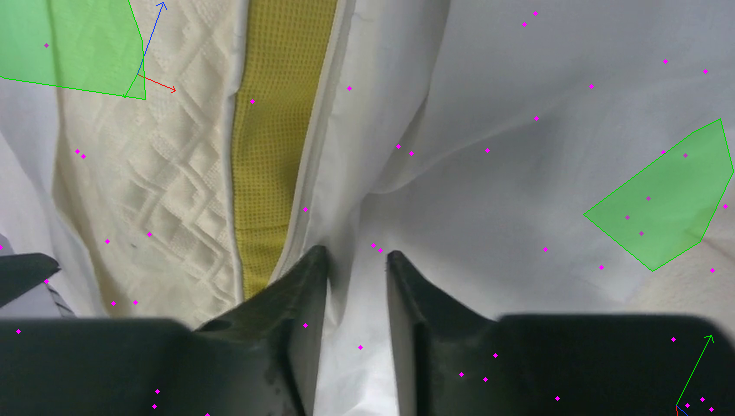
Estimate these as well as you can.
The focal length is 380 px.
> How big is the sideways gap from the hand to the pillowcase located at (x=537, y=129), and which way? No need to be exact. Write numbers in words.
Right: six centimetres.
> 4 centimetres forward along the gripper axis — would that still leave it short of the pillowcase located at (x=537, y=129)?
No.
